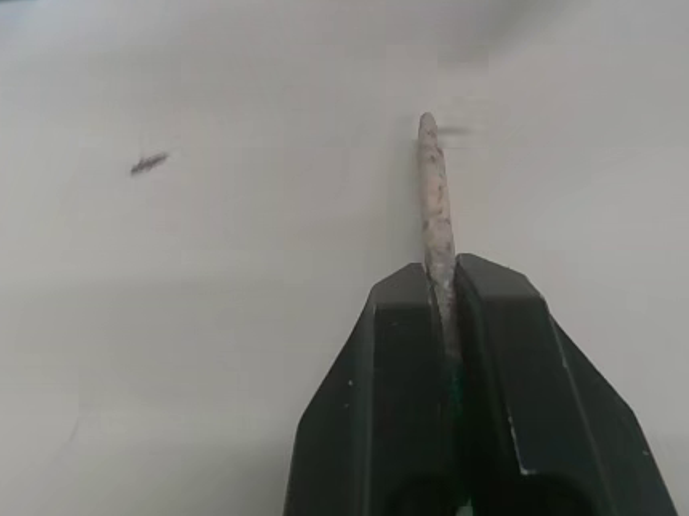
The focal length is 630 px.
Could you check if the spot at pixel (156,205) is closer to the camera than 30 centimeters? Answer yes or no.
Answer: yes
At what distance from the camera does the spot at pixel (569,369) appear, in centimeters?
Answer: approximately 6.8 centimeters
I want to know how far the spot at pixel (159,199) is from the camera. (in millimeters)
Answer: approximately 126 millimeters
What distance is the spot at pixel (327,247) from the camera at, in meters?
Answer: approximately 0.113 meters
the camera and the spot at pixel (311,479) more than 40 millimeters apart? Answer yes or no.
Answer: yes
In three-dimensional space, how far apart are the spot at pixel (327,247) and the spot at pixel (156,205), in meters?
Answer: approximately 0.037 meters
